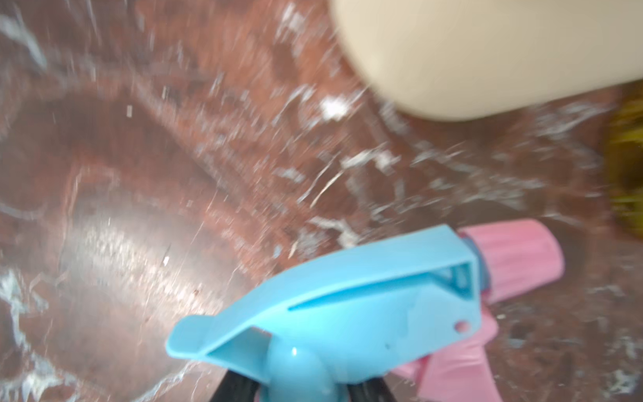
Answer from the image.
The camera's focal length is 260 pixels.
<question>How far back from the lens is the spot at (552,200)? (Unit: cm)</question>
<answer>23.8 cm.</answer>
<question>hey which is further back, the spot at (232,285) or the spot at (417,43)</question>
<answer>The spot at (232,285).</answer>
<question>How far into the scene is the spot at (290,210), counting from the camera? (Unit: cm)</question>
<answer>19.4 cm.</answer>
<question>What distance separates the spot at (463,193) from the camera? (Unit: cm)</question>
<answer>22.1 cm.</answer>
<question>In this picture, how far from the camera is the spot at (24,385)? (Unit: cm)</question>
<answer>16.2 cm.</answer>
